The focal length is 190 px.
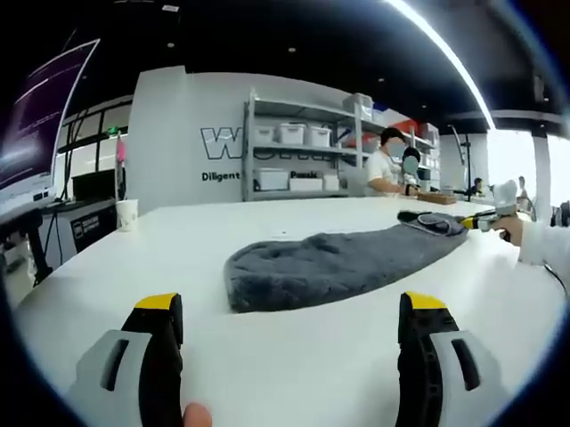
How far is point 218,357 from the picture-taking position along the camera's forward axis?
0.328 feet

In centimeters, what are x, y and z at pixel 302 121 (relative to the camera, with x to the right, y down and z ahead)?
(21.5, -144.3, 273.9)

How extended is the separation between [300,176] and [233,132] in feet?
3.983

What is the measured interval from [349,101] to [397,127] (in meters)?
2.000

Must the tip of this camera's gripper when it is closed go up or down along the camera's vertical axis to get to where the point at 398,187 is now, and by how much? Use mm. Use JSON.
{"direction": "up", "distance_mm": 264}

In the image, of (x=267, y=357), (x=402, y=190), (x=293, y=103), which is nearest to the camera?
(x=267, y=357)

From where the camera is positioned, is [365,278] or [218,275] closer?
[365,278]

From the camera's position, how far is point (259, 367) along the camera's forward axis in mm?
95

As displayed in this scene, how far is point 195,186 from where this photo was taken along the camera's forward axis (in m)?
2.367

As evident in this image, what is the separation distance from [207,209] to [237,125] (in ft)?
6.905

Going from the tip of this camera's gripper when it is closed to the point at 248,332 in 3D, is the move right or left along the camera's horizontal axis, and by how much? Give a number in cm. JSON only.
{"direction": "left", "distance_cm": 3.1}

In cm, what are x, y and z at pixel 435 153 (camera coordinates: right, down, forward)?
(401.7, -162.7, 384.4)

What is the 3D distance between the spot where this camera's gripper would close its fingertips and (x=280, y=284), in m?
0.048

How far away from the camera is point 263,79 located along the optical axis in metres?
2.420

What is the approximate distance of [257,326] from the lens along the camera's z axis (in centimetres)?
14.0

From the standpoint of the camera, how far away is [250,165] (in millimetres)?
1979

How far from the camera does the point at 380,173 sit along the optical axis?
1464mm

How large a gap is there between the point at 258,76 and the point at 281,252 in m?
3.090

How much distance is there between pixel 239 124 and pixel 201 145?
0.606 m

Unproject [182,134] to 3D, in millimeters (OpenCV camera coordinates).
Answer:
(-1470, -1075, 2147)

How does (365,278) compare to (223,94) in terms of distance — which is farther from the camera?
(223,94)

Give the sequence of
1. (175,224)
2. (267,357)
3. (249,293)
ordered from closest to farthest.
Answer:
(267,357)
(249,293)
(175,224)

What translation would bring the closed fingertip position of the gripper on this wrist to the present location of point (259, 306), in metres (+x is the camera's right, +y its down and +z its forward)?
(-0.024, 0.037, 0.035)

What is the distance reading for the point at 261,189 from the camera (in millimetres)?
2320

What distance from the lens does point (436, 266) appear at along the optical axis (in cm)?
21.5

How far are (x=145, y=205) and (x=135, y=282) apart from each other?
2614mm
